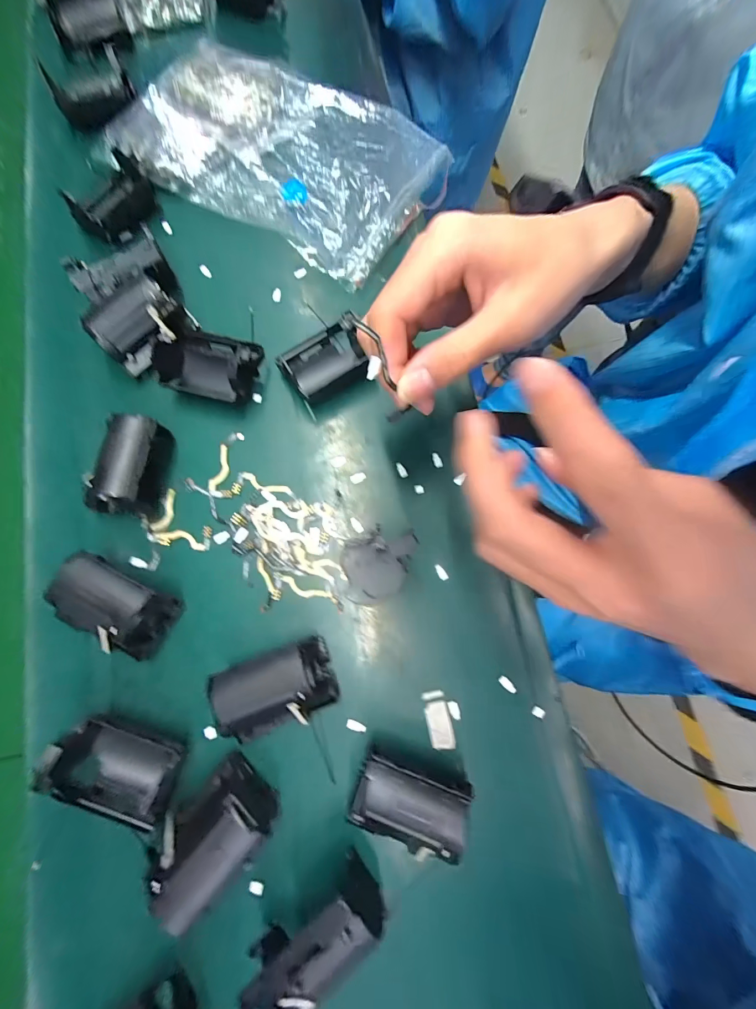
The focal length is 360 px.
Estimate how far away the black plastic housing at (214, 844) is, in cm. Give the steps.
Opposite edges: (265, 779), (150, 911)
Actual span ≈ 10.5 cm
Span in the image = √((265 − 150)² + (911 − 779)²) = 175 px
Distance = focal length × actual span / span in the image = 360 × 10.5 / 175 = 21.6 cm
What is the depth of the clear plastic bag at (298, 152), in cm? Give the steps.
Opposite edges: (155, 79), (415, 220)
Actual span ≈ 28.0 cm
Span in the image = √((415 − 155)² + (220 − 79)²) = 296 px
Distance = focal length × actual span / span in the image = 360 × 28.0 / 296 = 34.1 cm
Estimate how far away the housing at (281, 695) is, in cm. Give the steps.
Opposite edges: (212, 714), (334, 673)
Actual span ≈ 8.4 cm
Span in the image = √((334 − 212)² + (714 − 673)²) = 129 px
Distance = focal length × actual span / span in the image = 360 × 8.4 / 129 = 23.4 cm
